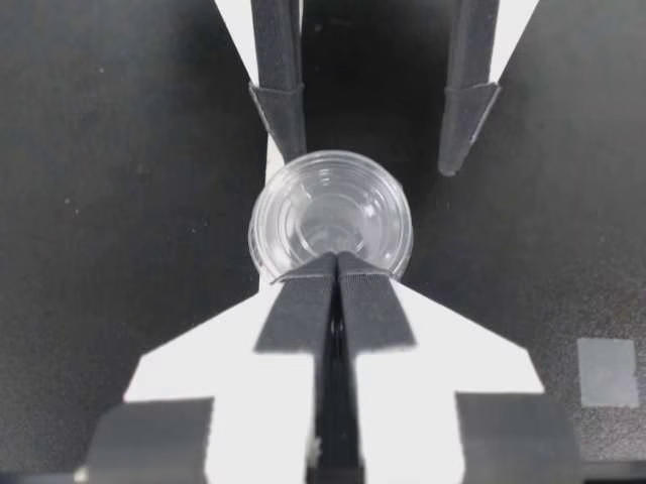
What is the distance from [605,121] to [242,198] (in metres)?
0.125

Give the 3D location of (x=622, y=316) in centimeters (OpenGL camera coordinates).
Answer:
(8.9, -2.5, -20.4)

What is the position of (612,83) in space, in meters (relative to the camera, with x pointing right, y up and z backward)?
(0.093, 0.054, -0.222)

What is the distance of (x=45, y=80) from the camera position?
211 millimetres

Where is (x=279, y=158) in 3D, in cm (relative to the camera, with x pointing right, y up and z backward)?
(-2.1, 2.6, -20.8)

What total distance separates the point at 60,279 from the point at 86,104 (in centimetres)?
5.8

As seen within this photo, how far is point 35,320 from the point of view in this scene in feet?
0.636

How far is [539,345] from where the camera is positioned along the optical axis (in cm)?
20.1

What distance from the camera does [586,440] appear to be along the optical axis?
0.195 meters

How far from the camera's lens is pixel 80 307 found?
195mm

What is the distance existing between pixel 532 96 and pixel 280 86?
99 mm

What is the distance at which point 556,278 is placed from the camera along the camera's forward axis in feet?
0.675

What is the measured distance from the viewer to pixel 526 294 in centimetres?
20.4

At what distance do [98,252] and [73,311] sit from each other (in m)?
0.019

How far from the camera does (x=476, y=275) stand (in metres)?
0.204

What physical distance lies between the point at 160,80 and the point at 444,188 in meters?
0.100

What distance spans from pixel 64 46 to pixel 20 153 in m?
0.039

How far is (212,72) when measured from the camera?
0.214m
